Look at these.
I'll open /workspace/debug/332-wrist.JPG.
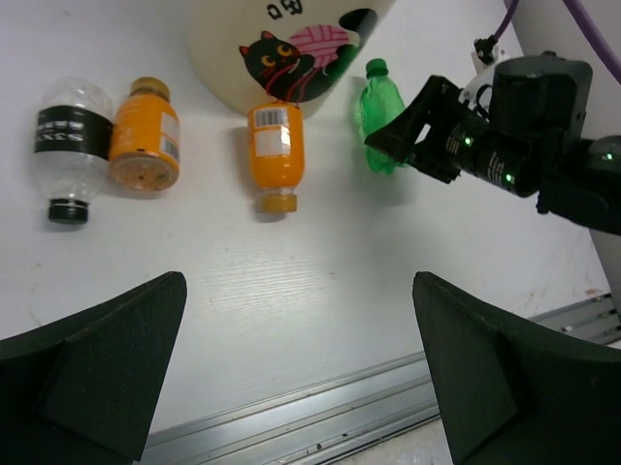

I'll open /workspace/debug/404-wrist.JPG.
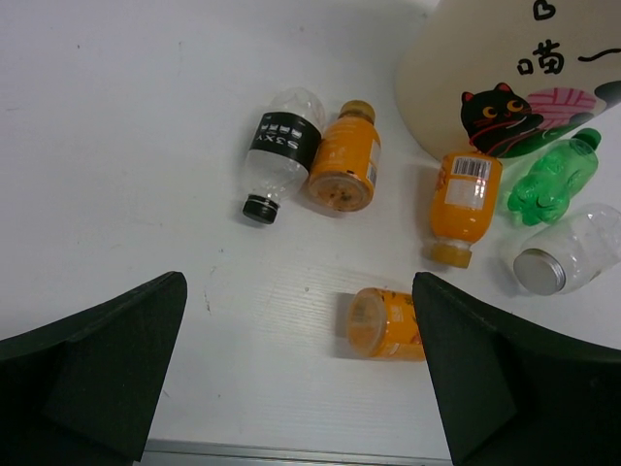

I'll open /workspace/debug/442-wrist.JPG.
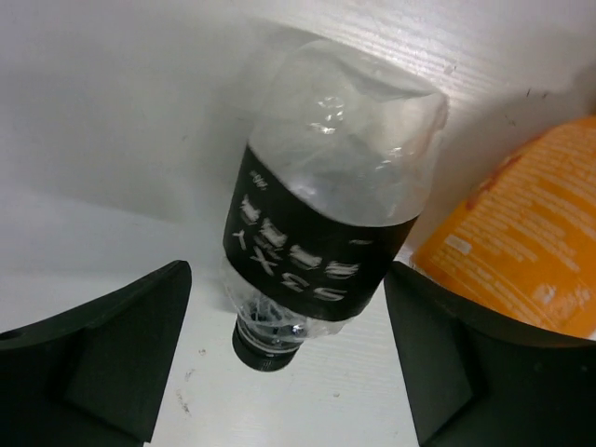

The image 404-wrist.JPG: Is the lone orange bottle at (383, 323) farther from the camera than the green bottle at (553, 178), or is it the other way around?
green bottle

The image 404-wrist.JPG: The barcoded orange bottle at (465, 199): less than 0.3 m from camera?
no

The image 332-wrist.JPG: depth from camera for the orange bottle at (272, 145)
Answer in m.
0.400

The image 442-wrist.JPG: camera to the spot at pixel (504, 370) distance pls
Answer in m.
0.062

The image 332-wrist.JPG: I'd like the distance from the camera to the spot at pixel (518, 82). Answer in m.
0.291

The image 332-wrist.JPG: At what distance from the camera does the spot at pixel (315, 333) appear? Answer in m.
0.430

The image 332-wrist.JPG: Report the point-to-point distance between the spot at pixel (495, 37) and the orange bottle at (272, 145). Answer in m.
0.260

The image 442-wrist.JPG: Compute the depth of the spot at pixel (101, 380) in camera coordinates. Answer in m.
0.085

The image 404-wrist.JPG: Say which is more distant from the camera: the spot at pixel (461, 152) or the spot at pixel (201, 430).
spot at pixel (461, 152)

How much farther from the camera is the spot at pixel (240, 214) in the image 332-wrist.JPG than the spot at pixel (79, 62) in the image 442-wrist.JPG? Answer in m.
0.296

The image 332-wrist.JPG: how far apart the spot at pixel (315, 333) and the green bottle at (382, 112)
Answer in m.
0.296

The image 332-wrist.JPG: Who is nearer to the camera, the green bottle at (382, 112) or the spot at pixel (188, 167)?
spot at pixel (188, 167)

